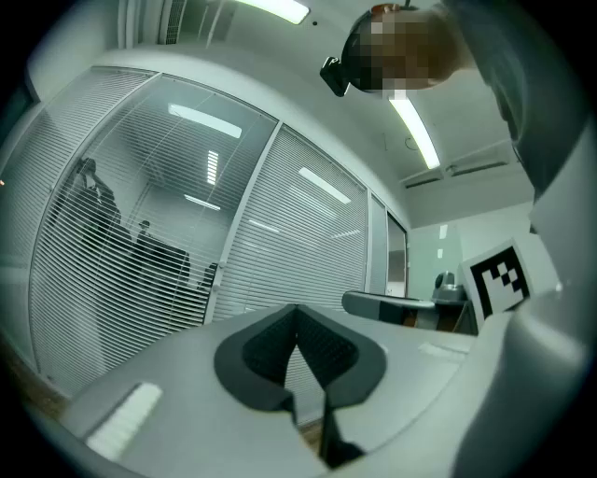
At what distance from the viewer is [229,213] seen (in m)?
0.617

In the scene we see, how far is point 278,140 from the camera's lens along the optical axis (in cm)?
83.3

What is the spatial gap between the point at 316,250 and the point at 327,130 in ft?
3.770

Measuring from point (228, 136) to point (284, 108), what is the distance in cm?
60.2

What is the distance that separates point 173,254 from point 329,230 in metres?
0.864

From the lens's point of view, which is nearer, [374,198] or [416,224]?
[374,198]

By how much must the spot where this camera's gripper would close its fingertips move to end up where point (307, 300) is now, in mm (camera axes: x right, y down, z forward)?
(39, 297, 640)

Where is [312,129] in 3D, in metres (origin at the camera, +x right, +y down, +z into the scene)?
(0.119, -0.922, 1.020)

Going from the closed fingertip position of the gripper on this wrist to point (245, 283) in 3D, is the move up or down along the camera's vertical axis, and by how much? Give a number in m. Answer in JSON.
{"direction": "down", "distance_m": 0.153}

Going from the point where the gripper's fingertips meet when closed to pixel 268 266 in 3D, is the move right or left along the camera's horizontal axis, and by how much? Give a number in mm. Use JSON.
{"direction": "left", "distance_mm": 158}

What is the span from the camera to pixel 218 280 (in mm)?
539

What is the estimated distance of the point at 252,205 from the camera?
0.674 meters

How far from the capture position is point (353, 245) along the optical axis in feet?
3.386

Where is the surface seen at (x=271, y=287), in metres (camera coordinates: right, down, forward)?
(-0.132, 0.242, 0.663)

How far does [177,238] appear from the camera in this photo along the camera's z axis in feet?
1.560

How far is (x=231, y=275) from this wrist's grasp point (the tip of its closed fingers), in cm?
56.3

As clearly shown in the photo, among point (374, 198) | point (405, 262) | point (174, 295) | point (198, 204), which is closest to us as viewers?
point (174, 295)

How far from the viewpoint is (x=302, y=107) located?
39.92 inches

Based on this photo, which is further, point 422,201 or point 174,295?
point 422,201

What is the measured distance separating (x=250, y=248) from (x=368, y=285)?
0.940 metres

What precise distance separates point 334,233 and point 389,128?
6.158 feet

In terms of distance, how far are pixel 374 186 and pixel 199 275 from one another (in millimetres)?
1725

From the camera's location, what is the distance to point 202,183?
21.94 inches

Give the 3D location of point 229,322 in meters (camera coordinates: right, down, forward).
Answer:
(-0.040, 0.049, 0.069)

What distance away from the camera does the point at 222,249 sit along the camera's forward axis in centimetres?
57.8

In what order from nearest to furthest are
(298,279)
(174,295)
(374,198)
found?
(174,295)
(298,279)
(374,198)
